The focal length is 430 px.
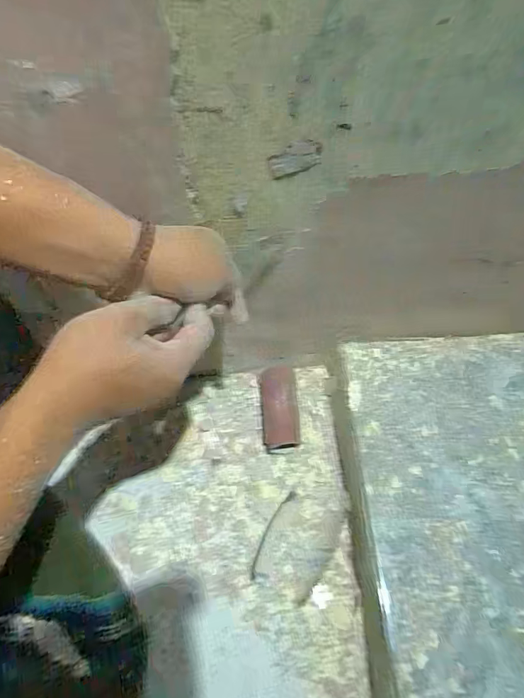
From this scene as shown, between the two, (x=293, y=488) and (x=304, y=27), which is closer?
(x=304, y=27)

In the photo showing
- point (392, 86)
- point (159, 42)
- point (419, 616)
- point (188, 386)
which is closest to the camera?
point (159, 42)

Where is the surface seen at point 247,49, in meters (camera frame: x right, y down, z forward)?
(-0.008, -0.171, 0.248)

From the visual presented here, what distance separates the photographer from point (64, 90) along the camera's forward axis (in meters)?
0.26

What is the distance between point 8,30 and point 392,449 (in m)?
0.46

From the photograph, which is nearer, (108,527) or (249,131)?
(249,131)

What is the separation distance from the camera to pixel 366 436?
0.48m

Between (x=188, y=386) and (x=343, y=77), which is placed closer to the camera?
(x=343, y=77)

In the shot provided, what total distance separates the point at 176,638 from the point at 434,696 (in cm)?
24.3

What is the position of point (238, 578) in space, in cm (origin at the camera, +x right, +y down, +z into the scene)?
(-2.5, 24.3, 45.9)

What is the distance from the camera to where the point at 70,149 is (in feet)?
0.94

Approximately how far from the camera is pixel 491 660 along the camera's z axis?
14.93 inches

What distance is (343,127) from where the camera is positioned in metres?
0.29

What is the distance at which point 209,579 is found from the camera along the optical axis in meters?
0.46

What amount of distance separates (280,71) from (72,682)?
493 mm

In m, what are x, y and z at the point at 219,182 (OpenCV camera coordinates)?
(-0.032, -0.125, 0.327)

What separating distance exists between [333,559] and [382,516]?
0.08 meters

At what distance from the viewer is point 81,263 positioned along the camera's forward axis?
0.28 meters

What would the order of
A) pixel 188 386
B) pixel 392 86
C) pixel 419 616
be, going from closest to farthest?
1. pixel 392 86
2. pixel 419 616
3. pixel 188 386

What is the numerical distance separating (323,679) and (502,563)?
0.678 ft

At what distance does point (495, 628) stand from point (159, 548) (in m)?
0.34

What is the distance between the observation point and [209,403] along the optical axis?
0.55 metres

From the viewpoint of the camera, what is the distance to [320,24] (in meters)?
0.24
